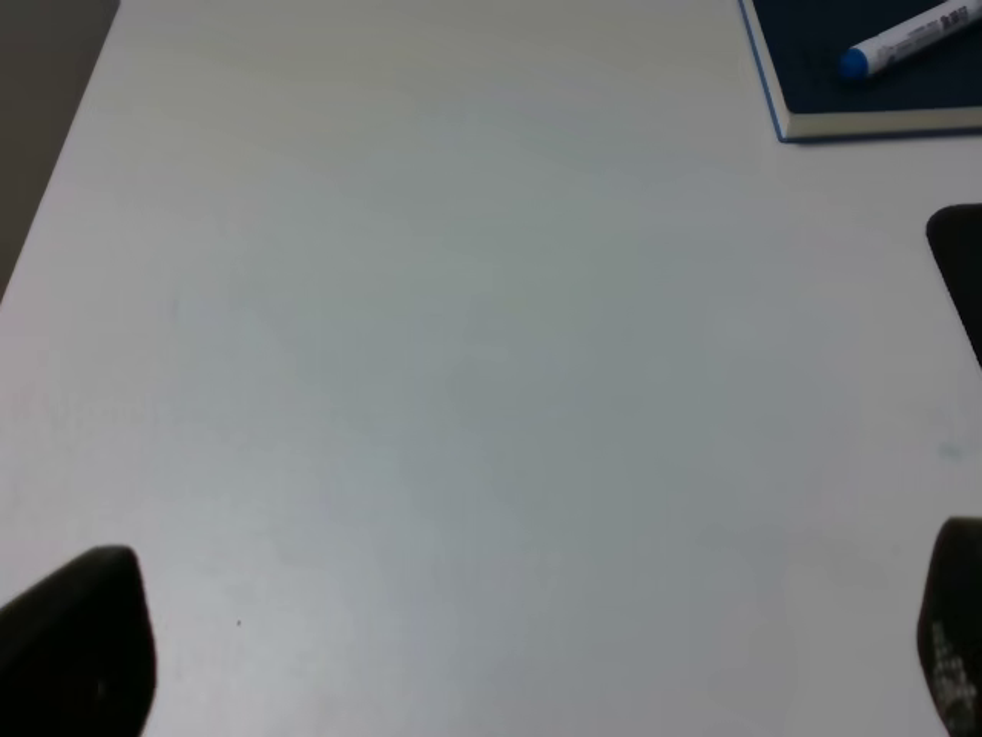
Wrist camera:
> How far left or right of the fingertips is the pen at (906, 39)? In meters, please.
0.198 meters right
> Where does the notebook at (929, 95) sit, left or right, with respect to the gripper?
Right
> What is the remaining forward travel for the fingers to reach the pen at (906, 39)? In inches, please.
15.2 inches
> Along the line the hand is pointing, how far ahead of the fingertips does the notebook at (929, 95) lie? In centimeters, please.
37.4 centimeters
